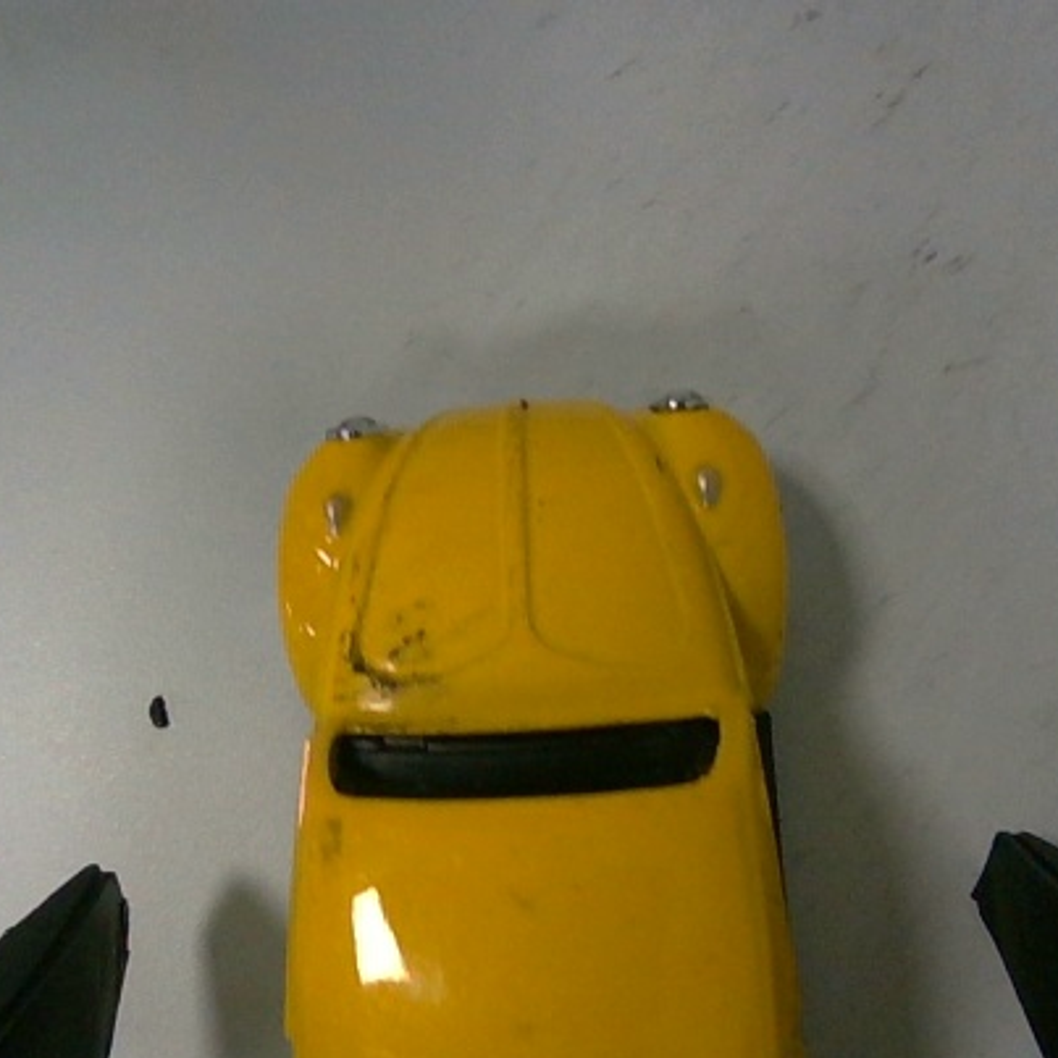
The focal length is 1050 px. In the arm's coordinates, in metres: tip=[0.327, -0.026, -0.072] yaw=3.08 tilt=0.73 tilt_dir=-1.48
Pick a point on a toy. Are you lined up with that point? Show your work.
Toy: pixel (531, 841)
Spot straight below the gripper: (508, 877)
Gap right in the image: about 0.003 m
Gap up in the image: about 0.003 m
Image right, in the arm's axes = (cos(yaw), sin(yaw)) = (cos(3.08), sin(3.08)) = (-0.998, 0.062)
Image up, in the arm's axes = (-sin(yaw), cos(yaw)) = (-0.062, -0.998)
Move = gap right * image right + gap up * image up = 0.003 * (-0.998, 0.062) + 0.003 * (-0.062, -0.998) = (-0.003, -0.003) m
Goal = tip + move = (0.327, -0.026) + (-0.003, -0.003) = (0.324, -0.029) m
Length of the move = sqrt((-0.003)^2 + (-0.003)^2) = 0.004 m
Lined up (within 0.02 m)? 0.004 < 0.02, so yes
